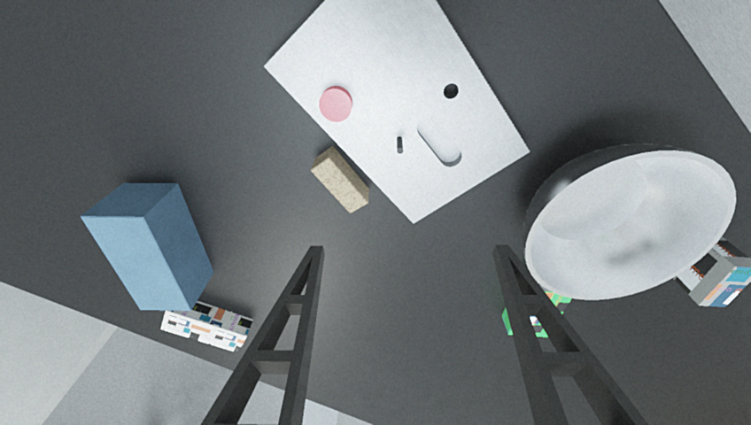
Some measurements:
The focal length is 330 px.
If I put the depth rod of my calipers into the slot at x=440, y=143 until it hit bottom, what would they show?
0.9 centimeters.
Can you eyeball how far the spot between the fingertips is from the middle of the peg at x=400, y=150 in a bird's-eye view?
3.2 centimeters.
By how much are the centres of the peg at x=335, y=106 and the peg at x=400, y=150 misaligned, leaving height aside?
5.5 centimeters.
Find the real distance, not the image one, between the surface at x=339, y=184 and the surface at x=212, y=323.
25.2 centimeters.
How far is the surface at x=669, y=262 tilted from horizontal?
80°.
